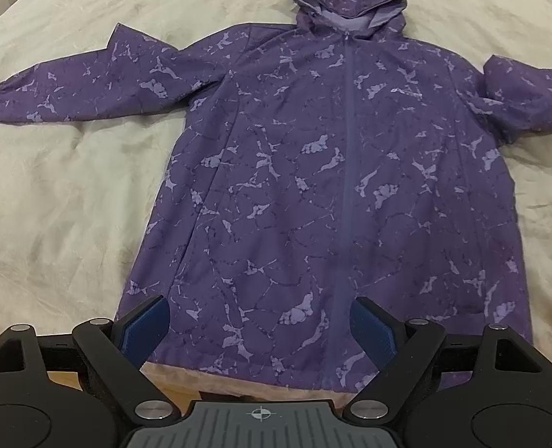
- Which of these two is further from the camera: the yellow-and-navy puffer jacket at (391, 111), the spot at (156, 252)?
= No yellow-and-navy puffer jacket in view
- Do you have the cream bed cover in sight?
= Yes
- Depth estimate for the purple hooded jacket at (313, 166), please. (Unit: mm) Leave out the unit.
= 409
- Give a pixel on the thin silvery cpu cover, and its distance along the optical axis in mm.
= Not found
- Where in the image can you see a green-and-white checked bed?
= Can't see any green-and-white checked bed
